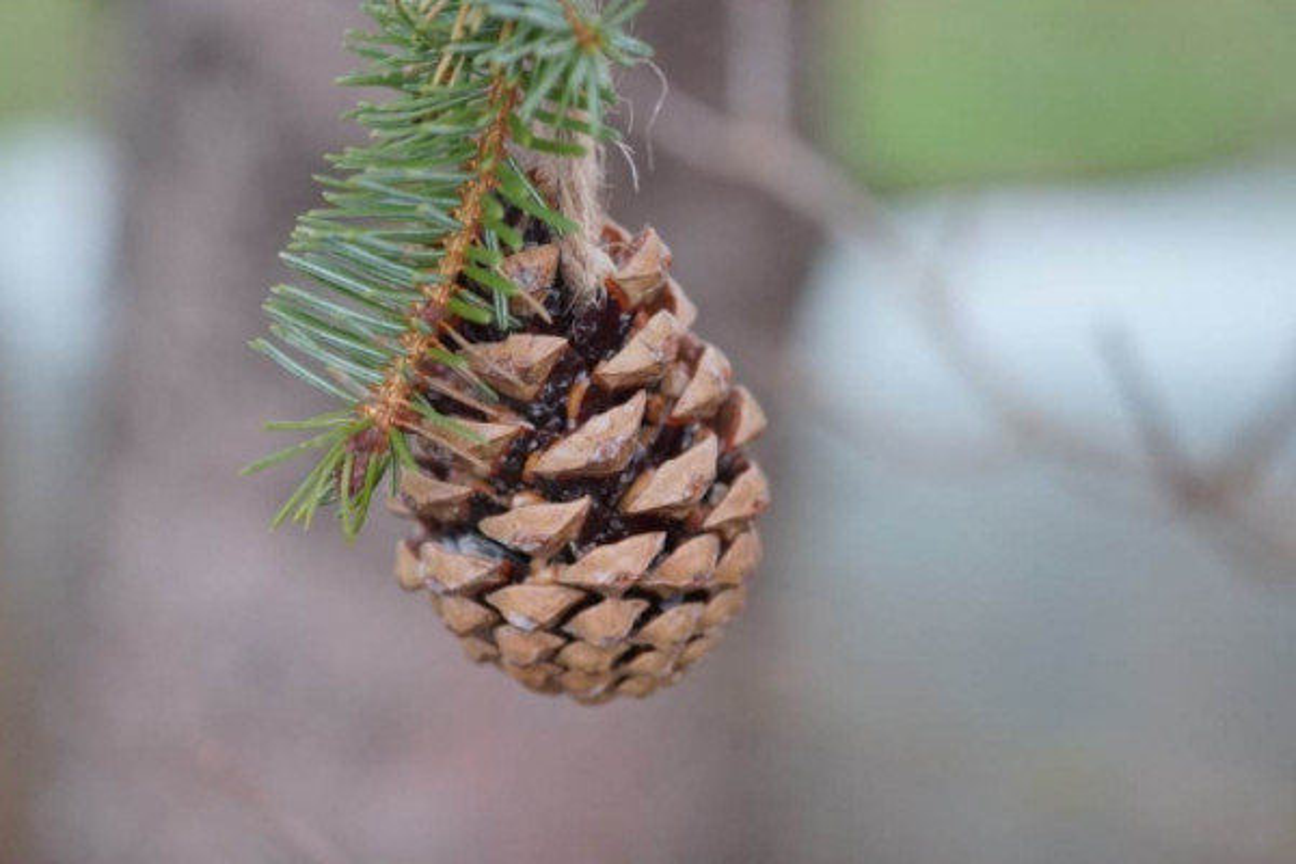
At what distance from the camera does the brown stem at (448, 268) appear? 0.304 metres
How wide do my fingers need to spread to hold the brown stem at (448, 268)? 0.003 metres
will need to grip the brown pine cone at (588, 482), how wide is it 0.059 metres
